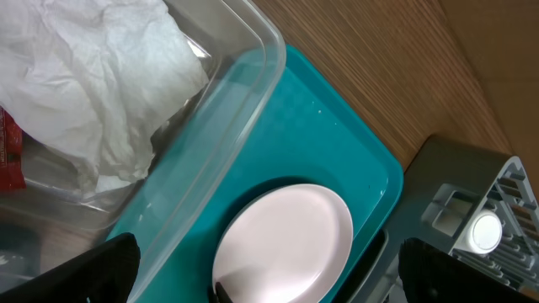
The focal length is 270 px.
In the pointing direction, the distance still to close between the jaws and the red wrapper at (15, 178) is 64 millimeters.
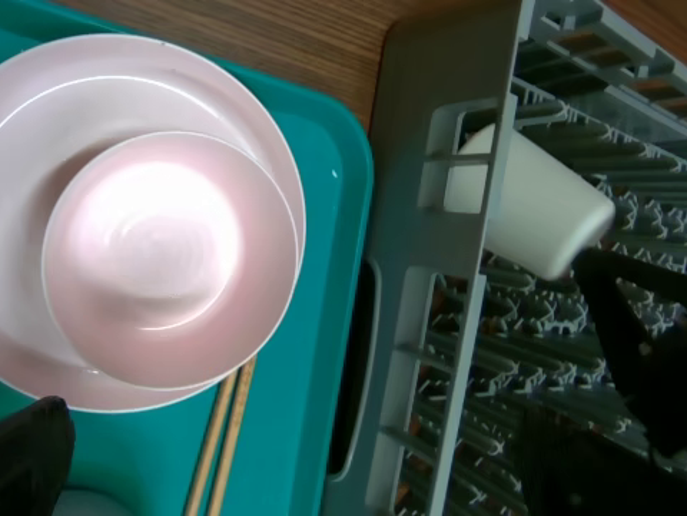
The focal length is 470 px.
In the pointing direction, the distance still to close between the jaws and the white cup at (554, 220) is 172 millimeters.
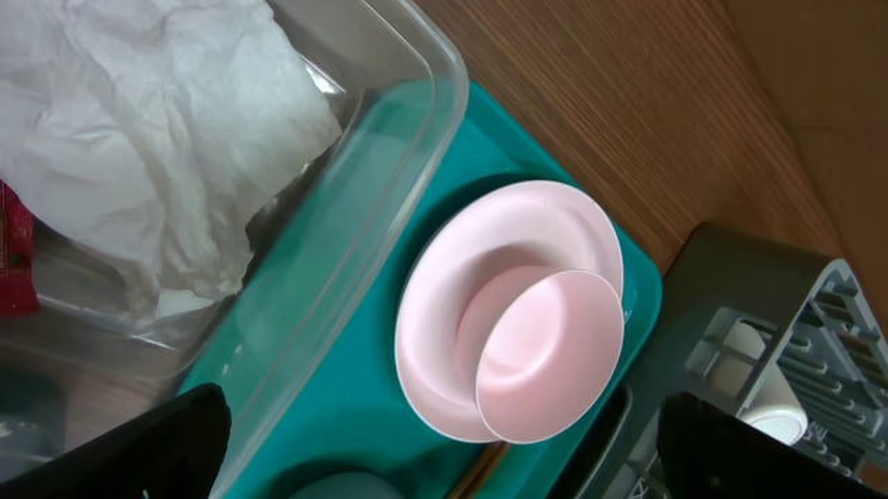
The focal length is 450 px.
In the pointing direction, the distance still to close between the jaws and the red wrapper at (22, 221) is 90 millimeters.
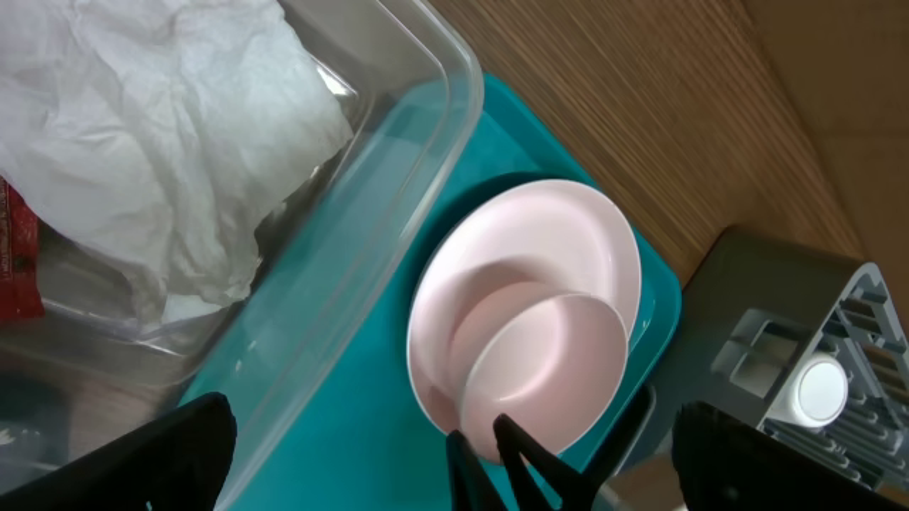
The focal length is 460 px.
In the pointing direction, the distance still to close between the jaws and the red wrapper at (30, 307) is 65 millimeters.
